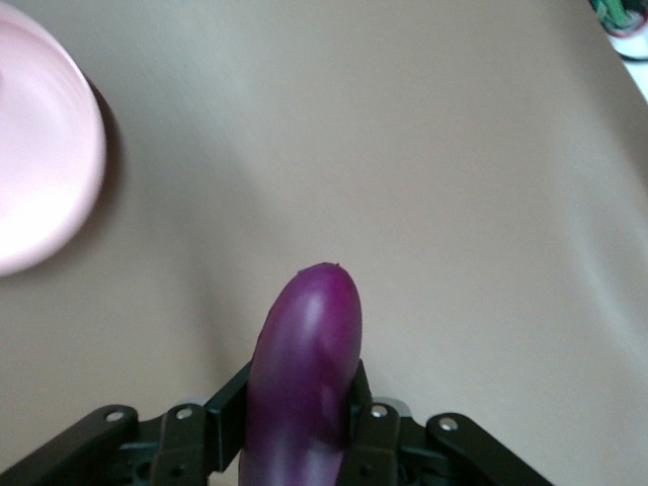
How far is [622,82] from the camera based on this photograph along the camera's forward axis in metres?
0.35

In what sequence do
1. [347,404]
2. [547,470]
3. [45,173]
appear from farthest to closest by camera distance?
[547,470], [45,173], [347,404]

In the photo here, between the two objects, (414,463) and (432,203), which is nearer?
(414,463)

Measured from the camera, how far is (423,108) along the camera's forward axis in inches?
13.30

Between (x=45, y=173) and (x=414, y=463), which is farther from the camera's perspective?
(x=45, y=173)

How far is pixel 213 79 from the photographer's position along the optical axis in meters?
0.32

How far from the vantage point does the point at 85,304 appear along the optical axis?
0.32 metres

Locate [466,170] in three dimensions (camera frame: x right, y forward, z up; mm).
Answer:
(122, 343, 67)

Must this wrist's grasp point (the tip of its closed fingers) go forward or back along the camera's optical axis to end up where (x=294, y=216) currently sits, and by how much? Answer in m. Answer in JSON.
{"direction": "forward", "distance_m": 0.166}

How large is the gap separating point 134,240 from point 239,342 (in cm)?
12.1

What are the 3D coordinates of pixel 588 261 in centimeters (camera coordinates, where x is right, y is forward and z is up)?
(23.9, 35.5, -1.3)

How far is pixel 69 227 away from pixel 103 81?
4.76 inches

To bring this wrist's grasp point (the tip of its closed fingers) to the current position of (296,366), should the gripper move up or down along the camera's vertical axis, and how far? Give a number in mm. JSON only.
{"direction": "up", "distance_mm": 26}

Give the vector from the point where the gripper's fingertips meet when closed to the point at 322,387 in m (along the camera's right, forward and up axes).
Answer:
(0.009, -0.045, 0.020)

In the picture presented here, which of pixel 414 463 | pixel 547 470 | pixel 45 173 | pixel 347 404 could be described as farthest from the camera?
pixel 547 470

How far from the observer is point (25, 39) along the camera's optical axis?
0.968 ft

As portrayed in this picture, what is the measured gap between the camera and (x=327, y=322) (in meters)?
0.12

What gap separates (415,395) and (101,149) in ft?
1.08

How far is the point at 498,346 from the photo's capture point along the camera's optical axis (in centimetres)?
34.9

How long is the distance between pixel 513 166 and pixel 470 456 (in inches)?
12.12

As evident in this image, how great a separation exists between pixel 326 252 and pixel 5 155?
0.26m

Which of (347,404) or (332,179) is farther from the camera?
(332,179)

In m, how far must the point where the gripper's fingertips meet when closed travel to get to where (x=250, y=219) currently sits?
0.19

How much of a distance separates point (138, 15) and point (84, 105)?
3.40 inches

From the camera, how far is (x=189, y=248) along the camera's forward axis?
1.063 feet

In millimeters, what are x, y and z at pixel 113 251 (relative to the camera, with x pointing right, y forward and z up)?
(-174, 318, -3)

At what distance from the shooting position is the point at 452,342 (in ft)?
1.13
